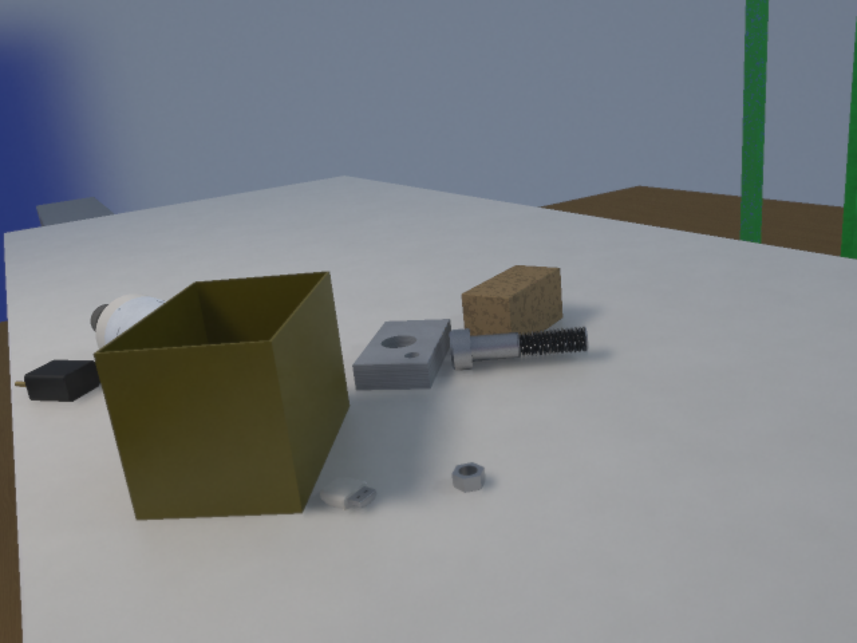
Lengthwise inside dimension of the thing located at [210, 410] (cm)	13.2 cm
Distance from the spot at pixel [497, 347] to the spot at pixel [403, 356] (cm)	7.0 cm
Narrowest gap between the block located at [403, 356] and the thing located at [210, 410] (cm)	2.7 cm
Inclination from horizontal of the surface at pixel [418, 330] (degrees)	1°
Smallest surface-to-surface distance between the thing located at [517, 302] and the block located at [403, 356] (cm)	1.4 cm
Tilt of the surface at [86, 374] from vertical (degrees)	1°
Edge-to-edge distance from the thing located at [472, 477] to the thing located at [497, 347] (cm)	14.6 cm
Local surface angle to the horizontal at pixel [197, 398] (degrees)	90°
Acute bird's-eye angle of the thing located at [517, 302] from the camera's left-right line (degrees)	55°
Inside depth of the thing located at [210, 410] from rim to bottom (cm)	9.7 cm
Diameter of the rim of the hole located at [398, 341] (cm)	2.8 cm
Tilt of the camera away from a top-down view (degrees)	72°
